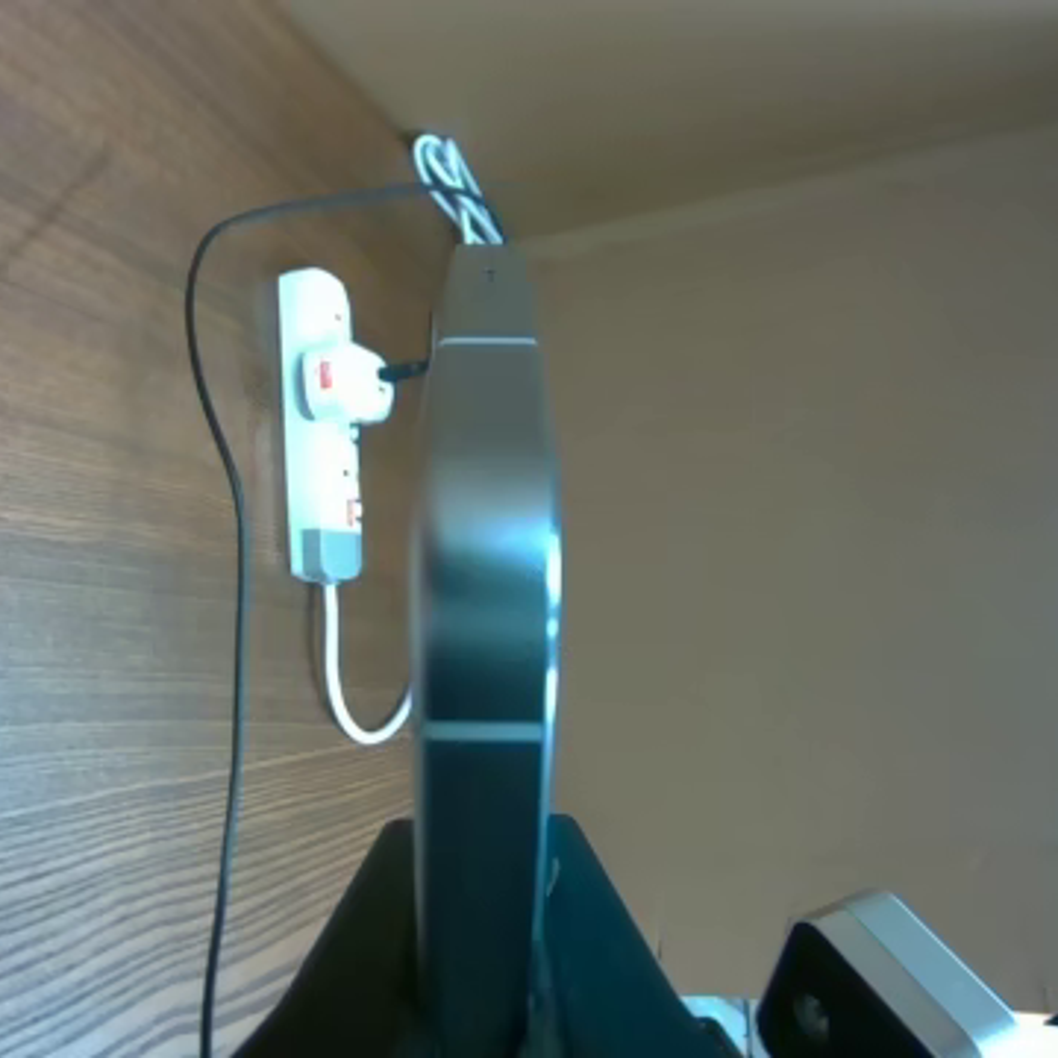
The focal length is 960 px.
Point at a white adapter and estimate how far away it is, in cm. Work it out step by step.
Location: (339, 398)
Edges: (331, 273), (346, 581)
Apparent size = sqrt((346 - 331)**2 + (581 - 273)**2) = 308 px
True size ~ 20.5 cm
Depth = focal length * true size / apparent size = 960 * 20.5 / 308 = 63.9 cm
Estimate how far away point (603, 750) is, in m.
0.958
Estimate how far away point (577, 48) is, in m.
0.733
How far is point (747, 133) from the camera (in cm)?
86.7
